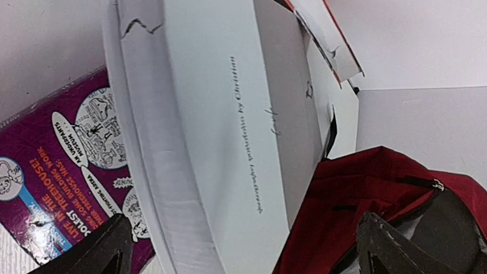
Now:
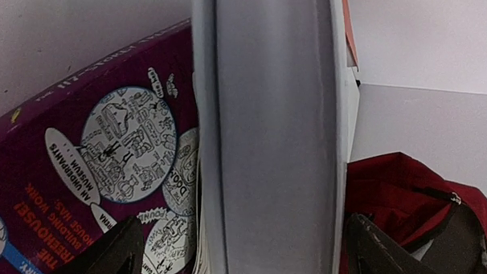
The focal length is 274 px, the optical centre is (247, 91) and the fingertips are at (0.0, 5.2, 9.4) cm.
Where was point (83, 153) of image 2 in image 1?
[77, 130]
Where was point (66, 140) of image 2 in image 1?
[65, 120]
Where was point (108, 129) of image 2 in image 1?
[93, 115]
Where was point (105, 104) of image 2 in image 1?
[91, 98]
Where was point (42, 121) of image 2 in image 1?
[50, 107]
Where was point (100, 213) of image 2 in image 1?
[87, 173]
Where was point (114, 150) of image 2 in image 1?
[98, 130]
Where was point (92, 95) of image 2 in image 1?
[82, 92]
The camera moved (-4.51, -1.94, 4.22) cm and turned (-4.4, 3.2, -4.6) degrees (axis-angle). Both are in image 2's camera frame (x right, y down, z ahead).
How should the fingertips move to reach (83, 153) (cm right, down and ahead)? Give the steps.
Same point in image 1: (77, 130)
Lens distortion: noticeable, but triangulation still works here
Corrected for the turn = (77, 130) rotated by (4.4, -3.2, 4.6) degrees = (54, 95)
Parallax in y = 95 - 153 = -58 px
Pixels from centre = 95 - 91 = 4 px
Depth = (focal length × move down - pixels from centre × move ahead) / parallax = (274 × (-1.94) - 4 × 4.22) / (-58) = (-531.56 - 16.88) / (-58) = -548.44 / (-58) = 9.5 cm
Right of the camera ≈ -6.6 cm
Down from the camera ≈ 2.5 cm
From the fingertips = (right, down, depth) - fingertips = (-6.6, 2.5, 9.5) - (0.0, 5.2, 9.4) = (-6.6, -2.7, 0.1) cm
If I closed now, would that point be between the fingertips? no
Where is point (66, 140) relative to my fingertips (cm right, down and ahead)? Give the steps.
Same point in image 1: (65, 120)
Lens distortion: too large to triangulate
Estimated depth ≈ 8.2 cm
Right of the camera ≈ -6.5 cm
Down from the camera ≈ 1.7 cm
From the fingertips = (right, down, depth) - fingertips = (-6.5, 1.7, 8.2) - (0.0, 5.2, 9.4) = (-6.5, -3.5, -1.2) cm
If I closed now, would that point be between the fingertips? no
